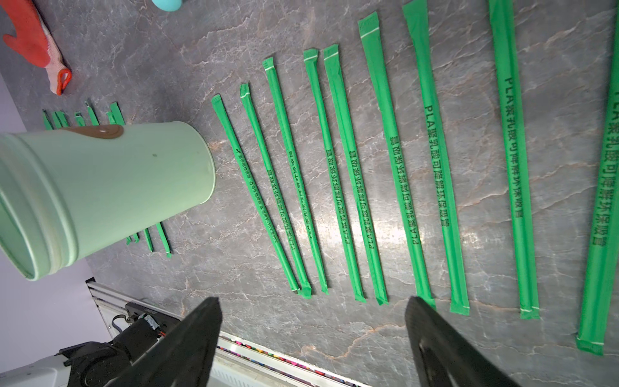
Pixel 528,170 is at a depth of 148 millimeters.
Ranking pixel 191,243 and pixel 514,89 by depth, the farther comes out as pixel 191,243.
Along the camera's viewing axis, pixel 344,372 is 280 millimeters out.
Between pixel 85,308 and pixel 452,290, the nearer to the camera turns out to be pixel 452,290.
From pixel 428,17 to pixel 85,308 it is 969 millimeters.
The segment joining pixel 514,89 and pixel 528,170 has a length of 52 millimeters.
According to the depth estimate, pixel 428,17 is 147 millimeters from the camera.
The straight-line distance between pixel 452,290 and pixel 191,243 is 347 millimeters.
